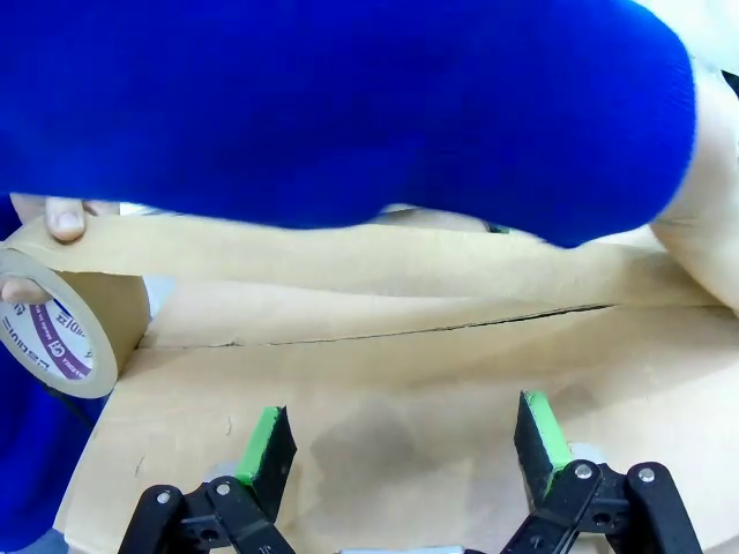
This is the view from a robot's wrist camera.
Of the point at (539, 517) and the point at (248, 476), the lower depth value goes to the point at (539, 517).
Of the point at (606, 521) and the point at (260, 485), the lower depth value goes to the point at (606, 521).
In camera coordinates, the point at (666, 519) has a depth of 6 cm.
